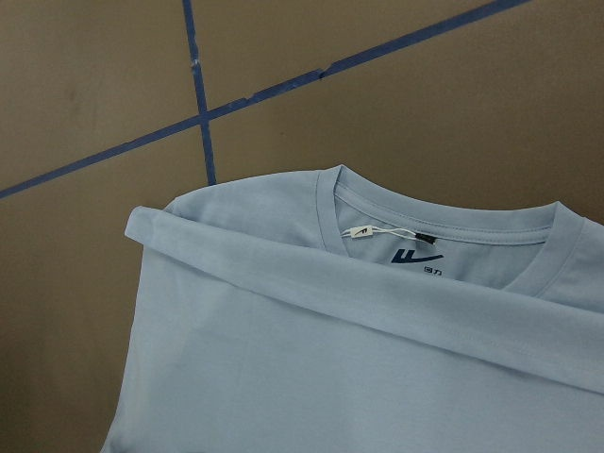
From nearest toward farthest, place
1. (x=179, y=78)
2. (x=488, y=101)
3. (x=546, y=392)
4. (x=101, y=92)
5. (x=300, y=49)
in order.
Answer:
(x=546, y=392) < (x=488, y=101) < (x=300, y=49) < (x=179, y=78) < (x=101, y=92)

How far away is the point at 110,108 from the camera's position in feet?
1.568

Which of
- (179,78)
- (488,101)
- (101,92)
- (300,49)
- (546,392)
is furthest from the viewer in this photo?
(101,92)

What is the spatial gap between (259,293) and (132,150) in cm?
21.2

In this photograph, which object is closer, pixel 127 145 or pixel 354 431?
pixel 354 431

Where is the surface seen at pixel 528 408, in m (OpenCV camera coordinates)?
(0.151, 0.123, 0.292)

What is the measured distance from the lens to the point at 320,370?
13.80 inches

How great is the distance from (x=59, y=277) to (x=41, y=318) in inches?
2.05

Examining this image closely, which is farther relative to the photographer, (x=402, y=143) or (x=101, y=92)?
(x=101, y=92)

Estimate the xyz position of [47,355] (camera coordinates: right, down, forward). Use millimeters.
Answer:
(-281, 143, 479)

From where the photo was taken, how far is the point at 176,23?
0.453 meters

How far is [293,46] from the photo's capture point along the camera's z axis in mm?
392

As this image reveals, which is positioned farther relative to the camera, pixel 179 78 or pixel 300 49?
pixel 179 78

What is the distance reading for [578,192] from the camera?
294mm

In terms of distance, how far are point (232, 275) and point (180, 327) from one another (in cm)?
7.5

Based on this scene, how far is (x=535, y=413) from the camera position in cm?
29.0

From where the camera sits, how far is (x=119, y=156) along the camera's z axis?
1.526 ft

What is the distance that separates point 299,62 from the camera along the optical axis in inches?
15.27

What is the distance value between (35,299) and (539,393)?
19.95 inches

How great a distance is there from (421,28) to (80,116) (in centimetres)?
37.9

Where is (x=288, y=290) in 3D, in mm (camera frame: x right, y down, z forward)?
(-13, 55, 370)

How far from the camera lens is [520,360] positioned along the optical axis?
0.296 metres

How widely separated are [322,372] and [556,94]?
268mm
